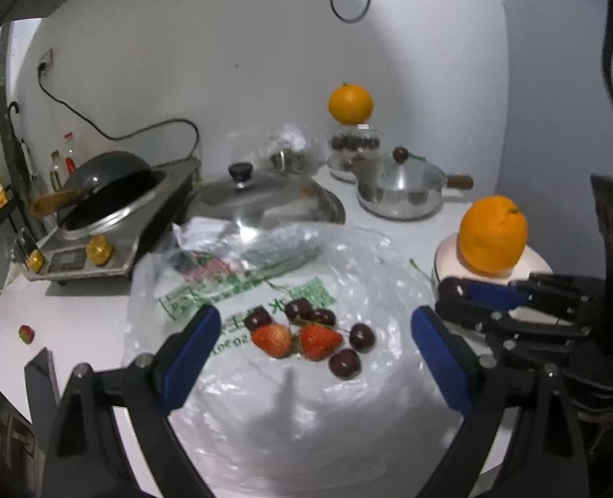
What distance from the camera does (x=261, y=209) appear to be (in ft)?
1.18

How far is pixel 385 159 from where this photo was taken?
418mm

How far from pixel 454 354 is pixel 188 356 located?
0.09 metres

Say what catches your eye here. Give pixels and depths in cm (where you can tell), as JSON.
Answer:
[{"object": "wok", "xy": [108, 187], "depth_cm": 38.9}, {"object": "loose strawberry", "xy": [25, 334]}]

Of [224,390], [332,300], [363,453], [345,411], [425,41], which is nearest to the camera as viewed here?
[363,453]

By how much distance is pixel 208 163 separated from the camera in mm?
634

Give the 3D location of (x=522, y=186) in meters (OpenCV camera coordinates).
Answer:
(0.486, -0.138, 0.409)

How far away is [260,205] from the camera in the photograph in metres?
0.36

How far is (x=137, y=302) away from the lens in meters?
0.19

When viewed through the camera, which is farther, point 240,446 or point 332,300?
point 332,300

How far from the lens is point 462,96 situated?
539 millimetres

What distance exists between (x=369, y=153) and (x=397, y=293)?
1.229 ft

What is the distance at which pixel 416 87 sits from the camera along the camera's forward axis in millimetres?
534

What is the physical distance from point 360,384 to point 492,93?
862 millimetres

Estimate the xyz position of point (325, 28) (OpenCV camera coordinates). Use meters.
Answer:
(0.040, -0.533, 0.443)

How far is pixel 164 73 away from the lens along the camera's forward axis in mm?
470

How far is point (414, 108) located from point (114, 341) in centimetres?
80.6

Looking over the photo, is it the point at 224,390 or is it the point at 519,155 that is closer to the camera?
the point at 224,390
